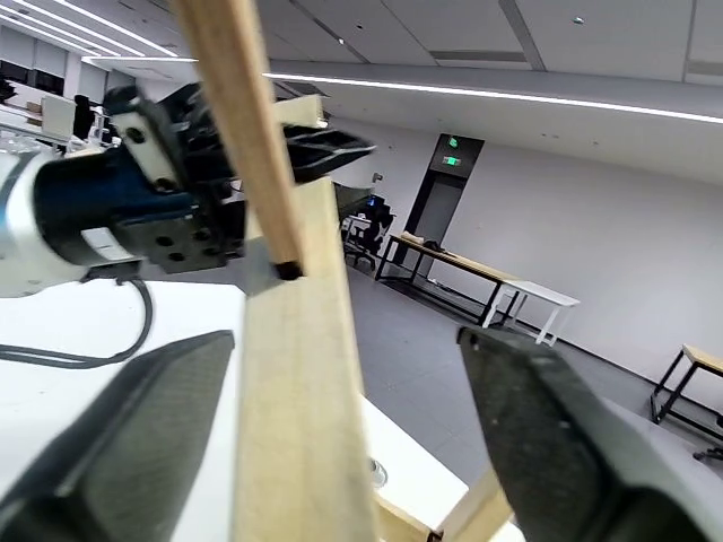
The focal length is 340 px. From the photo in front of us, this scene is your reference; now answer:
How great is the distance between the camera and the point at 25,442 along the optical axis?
1.145 feet

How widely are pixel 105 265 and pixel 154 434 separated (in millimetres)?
195

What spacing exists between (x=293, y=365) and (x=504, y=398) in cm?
6.9

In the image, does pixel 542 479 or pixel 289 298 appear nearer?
pixel 542 479

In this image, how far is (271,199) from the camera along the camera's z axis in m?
0.116

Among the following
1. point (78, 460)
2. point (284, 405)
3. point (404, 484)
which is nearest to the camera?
point (78, 460)

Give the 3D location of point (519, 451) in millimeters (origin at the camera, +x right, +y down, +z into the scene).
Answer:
(34, 32, 72)

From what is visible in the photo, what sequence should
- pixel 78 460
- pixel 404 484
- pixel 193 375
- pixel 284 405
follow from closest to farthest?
pixel 78 460 < pixel 193 375 < pixel 284 405 < pixel 404 484

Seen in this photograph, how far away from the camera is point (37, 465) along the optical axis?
0.171 ft

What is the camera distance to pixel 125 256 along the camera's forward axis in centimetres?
20.4

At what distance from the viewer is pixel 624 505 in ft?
0.171

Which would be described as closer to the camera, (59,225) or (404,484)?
(59,225)

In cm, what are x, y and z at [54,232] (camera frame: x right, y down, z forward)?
(-16.5, -3.7, 18.7)

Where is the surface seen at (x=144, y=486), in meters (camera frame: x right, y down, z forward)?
(-0.039, 0.035, 0.064)

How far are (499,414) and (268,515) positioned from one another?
6.5 cm

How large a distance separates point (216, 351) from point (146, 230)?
13.4 centimetres

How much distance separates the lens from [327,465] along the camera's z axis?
0.097 m

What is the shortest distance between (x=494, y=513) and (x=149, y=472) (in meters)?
0.221

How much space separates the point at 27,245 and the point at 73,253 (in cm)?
2.2

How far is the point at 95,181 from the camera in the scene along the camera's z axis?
0.182 meters

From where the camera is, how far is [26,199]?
182 mm

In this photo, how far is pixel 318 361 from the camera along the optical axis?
0.119 m
